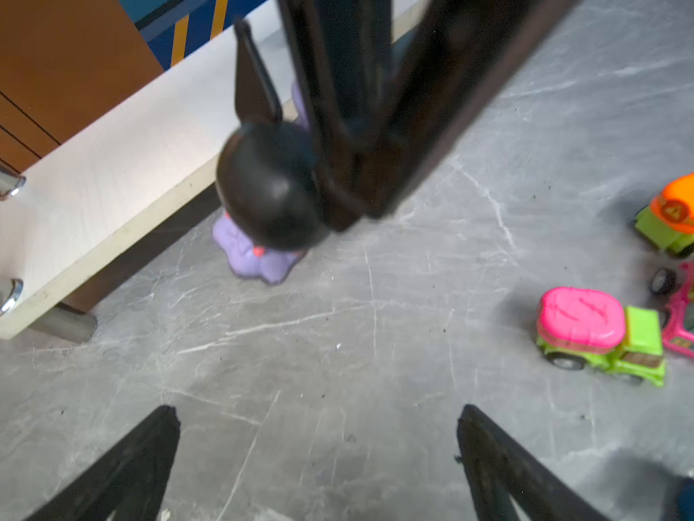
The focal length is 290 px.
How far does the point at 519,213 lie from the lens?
0.211 m

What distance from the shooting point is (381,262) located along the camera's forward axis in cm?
21.4

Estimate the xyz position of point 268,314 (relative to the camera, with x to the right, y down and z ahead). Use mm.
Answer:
(-59, 38, 212)

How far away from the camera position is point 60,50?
37.1 centimetres

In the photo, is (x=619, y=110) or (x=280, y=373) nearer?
(x=280, y=373)

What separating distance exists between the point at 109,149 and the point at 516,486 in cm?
35.6

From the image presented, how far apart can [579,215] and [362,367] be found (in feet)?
0.542

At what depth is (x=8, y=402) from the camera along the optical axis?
0.220 m

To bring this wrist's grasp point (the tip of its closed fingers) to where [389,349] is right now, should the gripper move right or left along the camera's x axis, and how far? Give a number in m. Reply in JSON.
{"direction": "right", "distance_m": 0.035}

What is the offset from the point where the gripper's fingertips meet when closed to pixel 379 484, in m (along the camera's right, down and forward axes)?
(0.025, 0.058, 0.058)

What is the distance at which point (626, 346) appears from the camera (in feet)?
0.455

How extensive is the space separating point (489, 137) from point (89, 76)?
0.561 m

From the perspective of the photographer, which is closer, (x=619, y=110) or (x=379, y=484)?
(x=379, y=484)

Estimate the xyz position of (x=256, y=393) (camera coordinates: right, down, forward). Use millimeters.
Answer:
(-60, 81, 186)

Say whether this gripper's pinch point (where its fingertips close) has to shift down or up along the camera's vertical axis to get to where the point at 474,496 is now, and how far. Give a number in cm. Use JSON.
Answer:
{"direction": "down", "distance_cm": 1.7}

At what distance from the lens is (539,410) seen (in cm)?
15.7

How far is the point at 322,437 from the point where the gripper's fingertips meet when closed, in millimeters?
85

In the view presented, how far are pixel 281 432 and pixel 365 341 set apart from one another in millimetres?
72

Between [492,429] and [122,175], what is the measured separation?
29.1cm

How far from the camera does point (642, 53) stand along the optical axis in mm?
258

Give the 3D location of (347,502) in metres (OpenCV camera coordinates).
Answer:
(-0.001, 0.116, 0.152)

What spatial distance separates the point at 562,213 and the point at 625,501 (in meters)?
0.143

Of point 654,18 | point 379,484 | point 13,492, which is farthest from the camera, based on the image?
point 654,18

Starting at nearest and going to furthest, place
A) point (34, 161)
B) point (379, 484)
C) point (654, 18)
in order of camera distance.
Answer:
1. point (379, 484)
2. point (654, 18)
3. point (34, 161)

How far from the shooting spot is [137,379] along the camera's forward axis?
0.679ft

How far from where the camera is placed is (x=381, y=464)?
0.157 metres

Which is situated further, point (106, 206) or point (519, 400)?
point (106, 206)
